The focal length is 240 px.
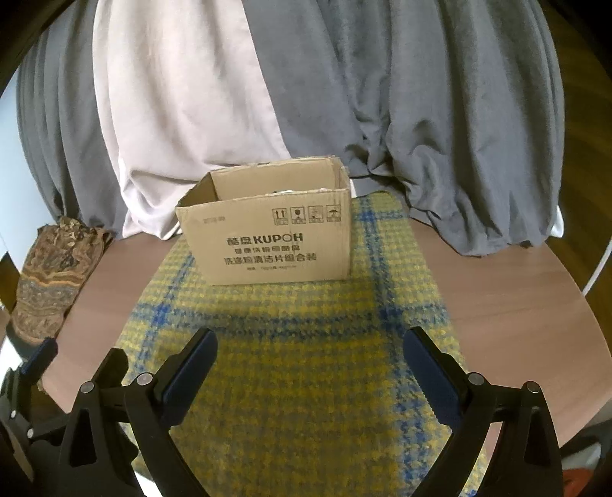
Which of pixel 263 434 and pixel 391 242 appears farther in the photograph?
pixel 391 242

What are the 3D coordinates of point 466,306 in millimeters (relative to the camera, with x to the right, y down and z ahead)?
(242, 68, 302)

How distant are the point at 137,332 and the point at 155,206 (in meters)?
0.32

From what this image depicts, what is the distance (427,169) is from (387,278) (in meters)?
0.28

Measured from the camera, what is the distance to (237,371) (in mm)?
260

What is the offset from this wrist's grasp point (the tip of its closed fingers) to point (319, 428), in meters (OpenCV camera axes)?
(0.009, 0.136, 0.073)

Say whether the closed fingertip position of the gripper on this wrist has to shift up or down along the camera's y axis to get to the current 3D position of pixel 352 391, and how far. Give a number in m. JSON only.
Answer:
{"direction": "down", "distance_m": 0.106}

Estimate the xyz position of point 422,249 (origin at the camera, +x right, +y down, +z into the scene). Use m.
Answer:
(0.214, -0.025, 0.413)

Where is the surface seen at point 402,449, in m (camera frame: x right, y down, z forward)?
(0.095, 0.190, 0.171)

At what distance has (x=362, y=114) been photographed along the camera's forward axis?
40.9 cm

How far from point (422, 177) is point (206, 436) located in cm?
60.1

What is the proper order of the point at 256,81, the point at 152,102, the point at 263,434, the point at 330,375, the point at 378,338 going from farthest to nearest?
1. the point at 256,81
2. the point at 152,102
3. the point at 378,338
4. the point at 330,375
5. the point at 263,434

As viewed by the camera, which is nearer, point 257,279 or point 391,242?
point 257,279

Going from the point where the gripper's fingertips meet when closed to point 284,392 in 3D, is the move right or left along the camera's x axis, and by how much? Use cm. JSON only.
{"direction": "left", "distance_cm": 3.0}

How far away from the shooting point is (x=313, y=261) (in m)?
0.33

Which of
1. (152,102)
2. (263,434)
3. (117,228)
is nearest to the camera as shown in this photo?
(263,434)

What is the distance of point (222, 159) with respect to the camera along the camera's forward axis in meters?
0.50

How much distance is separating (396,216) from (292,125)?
0.32 metres

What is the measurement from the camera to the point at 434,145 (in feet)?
1.39

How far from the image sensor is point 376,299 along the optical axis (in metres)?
0.33

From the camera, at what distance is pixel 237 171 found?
387mm

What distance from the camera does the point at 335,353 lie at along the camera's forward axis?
272 millimetres

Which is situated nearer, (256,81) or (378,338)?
(378,338)

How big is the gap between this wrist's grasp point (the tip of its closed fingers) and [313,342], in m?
0.17

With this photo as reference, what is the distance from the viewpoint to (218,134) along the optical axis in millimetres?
436

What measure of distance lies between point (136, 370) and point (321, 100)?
1.866 feet

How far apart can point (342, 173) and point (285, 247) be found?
0.439ft
